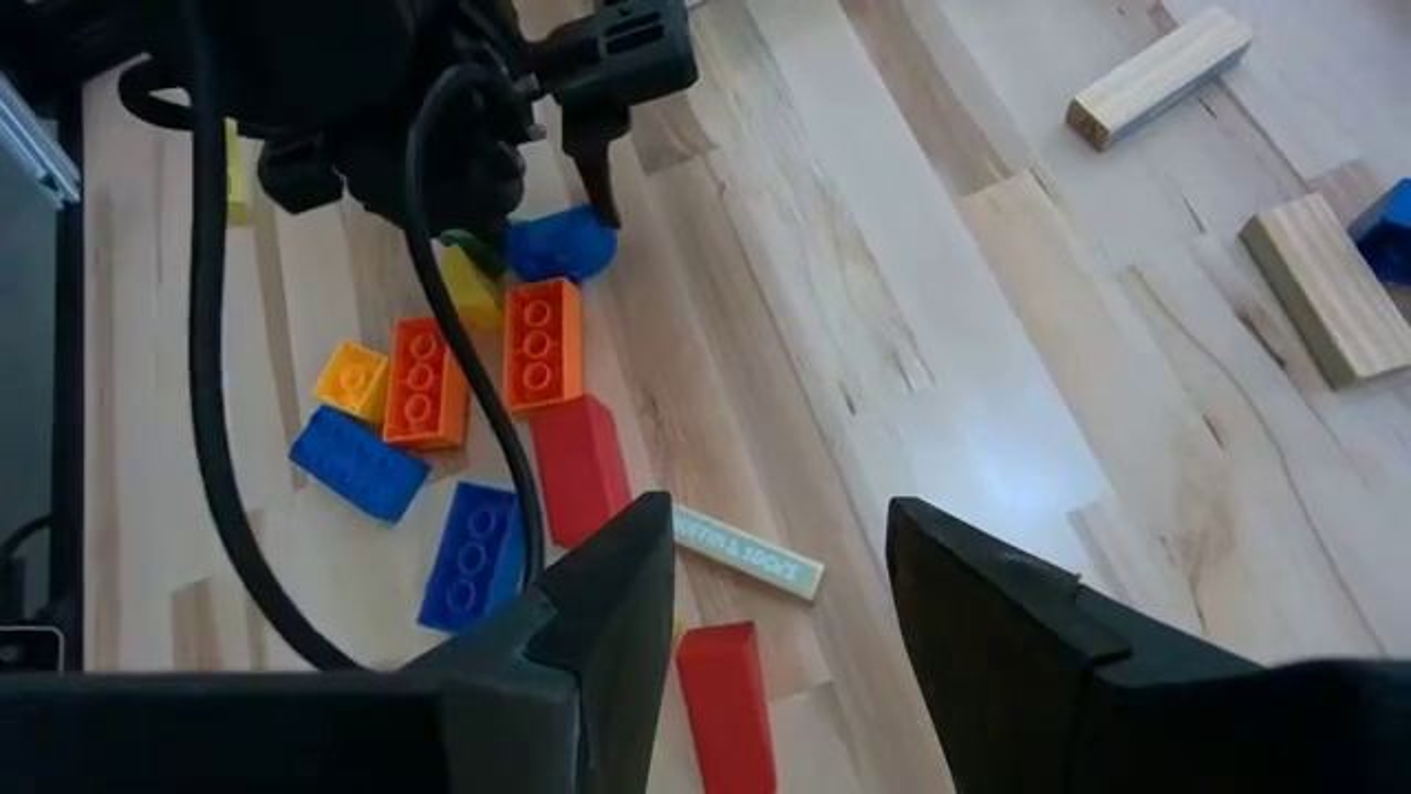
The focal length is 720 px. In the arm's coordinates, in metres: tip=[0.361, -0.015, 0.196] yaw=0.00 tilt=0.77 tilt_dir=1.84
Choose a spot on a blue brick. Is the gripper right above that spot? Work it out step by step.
Blue brick: at (375, 475)
Spot straight below the gripper: (863, 625)
Gap right in the image ≈ -0.218 m
Gap up in the image ≈ 0.068 m
Image right, in the arm's axes = (cos(yaw), sin(yaw)) = (cos(0.00), sin(0.00)) = (1.000, 0.000)
Image up, in the arm's axes = (-sin(yaw), cos(yaw)) = (0.000, 1.000)
Move = gap right × image right + gap up × image up = -0.218 × (1.000, 0.000) + 0.068 × (0.000, 1.000) = (-0.218, 0.068) m
New position = tip + move = (0.361, -0.015) + (-0.218, 0.068) = (0.143, 0.053) m
Distance to move = √((-0.218)² + 0.068²) = 0.228 m
Lined up (within 0.02 m)? 0.228 ≥ 0.02, so no
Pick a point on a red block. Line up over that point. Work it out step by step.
Red block: at (717, 658)
Spot straight below the gripper: (863, 625)
Gap right in the image ≈ -0.055 m
Gap up in the image ≈ -0.013 m
Image right, in the arm's axes = (cos(yaw), sin(yaw)) = (cos(0.00), sin(0.00)) = (1.000, 0.000)
Image up, in the arm's axes = (-sin(yaw), cos(yaw)) = (0.000, 1.000)
Move = gap right × image right + gap up × image up = -0.055 × (1.000, 0.000) + (-0.013) × (0.000, 1.000) = (-0.055, -0.013) m
New position = tip + move = (0.361, -0.015) + (-0.055, -0.013) = (0.306, -0.028) m
Distance to move = √((-0.055)² + (-0.013)²) = 0.057 m
Lined up already (within 0.02 m)? 0.057 ≥ 0.02, so no
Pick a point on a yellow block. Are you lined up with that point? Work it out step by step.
Yellow block: at (349, 387)
Spot straight below the gripper: (863, 625)
Gap right in the image ≈ -0.239 m
Gap up in the image ≈ 0.113 m
Image right, in the arm's axes = (cos(yaw), sin(yaw)) = (cos(0.00), sin(0.00)) = (1.000, 0.000)
Image up, in the arm's axes = (-sin(yaw), cos(yaw)) = (0.000, 1.000)
Move = gap right × image right + gap up × image up = -0.239 × (1.000, 0.000) + 0.113 × (0.000, 1.000) = (-0.239, 0.113) m
New position = tip + move = (0.361, -0.015) + (-0.239, 0.113) = (0.122, 0.098) m
Distance to move = √((-0.239)² + 0.113²) = 0.264 m
Lined up (within 0.02 m)? 0.264 ≥ 0.02, so no
